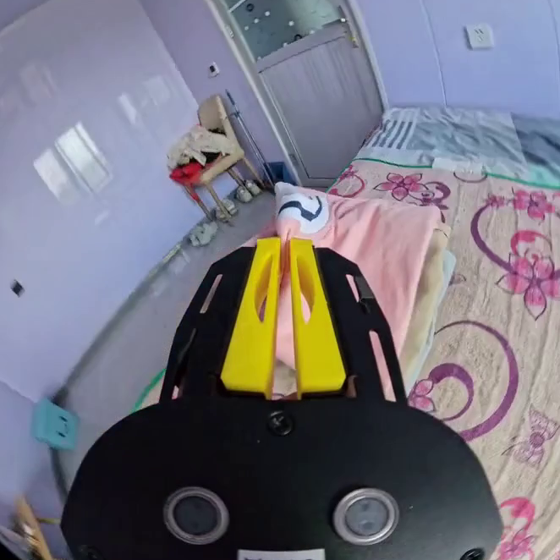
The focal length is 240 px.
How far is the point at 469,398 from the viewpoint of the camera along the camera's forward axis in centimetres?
23.7

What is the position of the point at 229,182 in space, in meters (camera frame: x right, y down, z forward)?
(-0.479, -0.899, 2.069)

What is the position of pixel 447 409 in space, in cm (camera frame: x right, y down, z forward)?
(21.5, 17.9, 24.5)

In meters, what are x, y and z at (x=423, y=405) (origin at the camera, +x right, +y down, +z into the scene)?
(0.187, 0.175, 0.265)

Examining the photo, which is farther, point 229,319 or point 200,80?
point 200,80

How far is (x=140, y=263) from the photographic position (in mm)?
1952

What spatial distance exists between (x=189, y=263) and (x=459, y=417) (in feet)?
6.654

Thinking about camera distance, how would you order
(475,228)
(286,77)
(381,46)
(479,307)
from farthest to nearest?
1. (286,77)
2. (381,46)
3. (475,228)
4. (479,307)

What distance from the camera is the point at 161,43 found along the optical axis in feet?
4.069

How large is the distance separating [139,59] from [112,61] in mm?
240

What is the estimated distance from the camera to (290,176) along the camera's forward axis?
177.3cm

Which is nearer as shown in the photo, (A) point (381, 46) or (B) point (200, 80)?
(A) point (381, 46)

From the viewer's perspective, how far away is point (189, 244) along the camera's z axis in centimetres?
213.4

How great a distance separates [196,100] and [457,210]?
86.75 inches

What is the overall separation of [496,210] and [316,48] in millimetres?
1162

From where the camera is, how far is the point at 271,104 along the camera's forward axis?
131.9 centimetres

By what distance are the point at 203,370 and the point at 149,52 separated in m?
2.481

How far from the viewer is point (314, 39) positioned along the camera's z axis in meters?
0.785

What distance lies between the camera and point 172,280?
193.1 centimetres

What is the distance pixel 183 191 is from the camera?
1.972 metres

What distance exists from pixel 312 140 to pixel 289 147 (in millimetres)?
232

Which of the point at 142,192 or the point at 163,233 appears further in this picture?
the point at 163,233

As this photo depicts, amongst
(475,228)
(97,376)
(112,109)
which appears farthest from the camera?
(97,376)
